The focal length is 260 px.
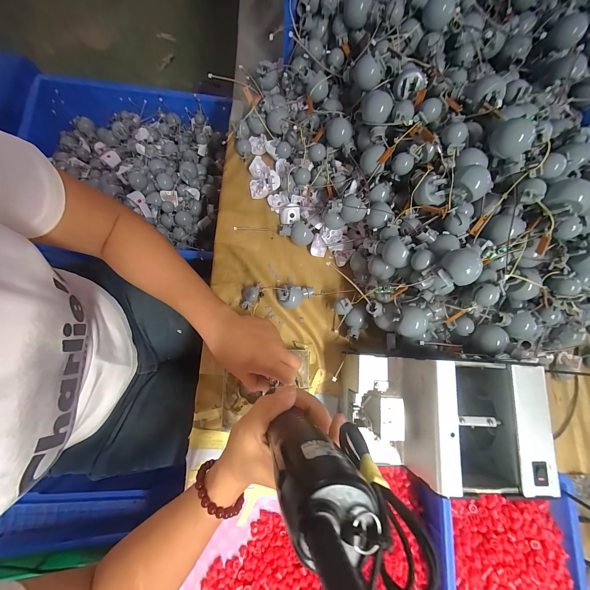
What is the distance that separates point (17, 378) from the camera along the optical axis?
191 mm

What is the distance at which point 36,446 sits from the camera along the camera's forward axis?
204 millimetres

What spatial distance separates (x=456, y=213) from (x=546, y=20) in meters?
0.395

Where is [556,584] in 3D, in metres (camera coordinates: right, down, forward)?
(0.312, 0.345, 0.310)

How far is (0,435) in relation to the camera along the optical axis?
7.16 inches

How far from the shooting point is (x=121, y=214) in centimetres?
31.6

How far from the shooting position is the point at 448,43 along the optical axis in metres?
0.406

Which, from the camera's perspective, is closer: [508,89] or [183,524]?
[183,524]

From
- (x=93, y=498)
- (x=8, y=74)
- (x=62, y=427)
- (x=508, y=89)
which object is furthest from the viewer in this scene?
(x=8, y=74)

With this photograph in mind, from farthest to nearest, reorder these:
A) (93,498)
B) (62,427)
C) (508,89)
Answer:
1. (93,498)
2. (508,89)
3. (62,427)

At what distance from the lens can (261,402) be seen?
0.204 meters

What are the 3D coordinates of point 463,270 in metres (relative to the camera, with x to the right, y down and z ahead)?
(0.164, -0.024, 0.253)

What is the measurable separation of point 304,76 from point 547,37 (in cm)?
36.4

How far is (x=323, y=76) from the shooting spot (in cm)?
41.3

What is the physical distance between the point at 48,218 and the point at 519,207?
48.2 cm

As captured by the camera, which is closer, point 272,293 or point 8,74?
point 272,293

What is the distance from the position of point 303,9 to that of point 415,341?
1.783ft

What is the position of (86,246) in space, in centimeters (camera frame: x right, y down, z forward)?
(-24.3, -5.6, 30.2)

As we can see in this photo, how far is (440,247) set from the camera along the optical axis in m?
0.291

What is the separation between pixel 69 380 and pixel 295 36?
0.549 meters

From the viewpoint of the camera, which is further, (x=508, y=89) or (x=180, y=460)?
(x=180, y=460)

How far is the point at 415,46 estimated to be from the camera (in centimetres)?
37.2

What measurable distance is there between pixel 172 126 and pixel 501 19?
0.715 meters
